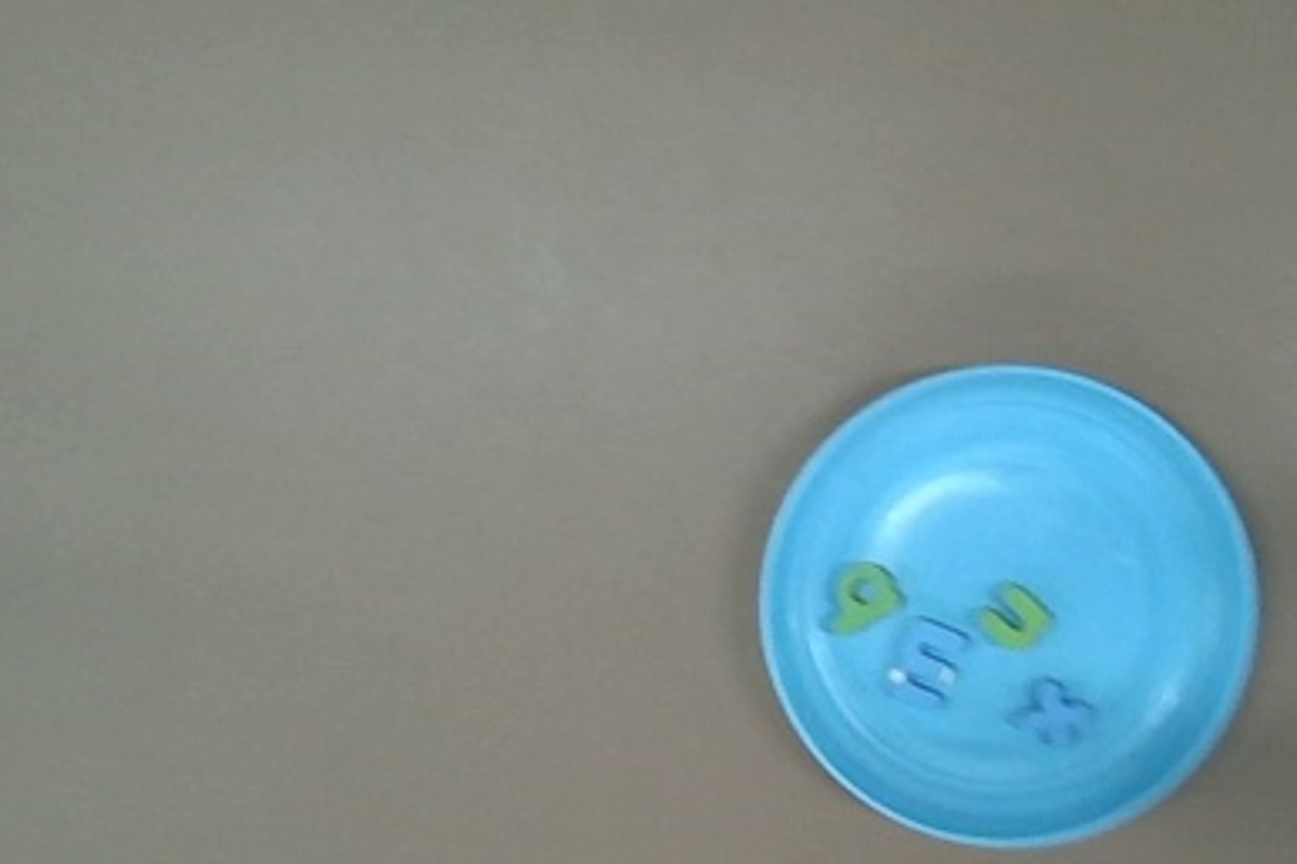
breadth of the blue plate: 20 centimetres
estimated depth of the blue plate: 55 centimetres
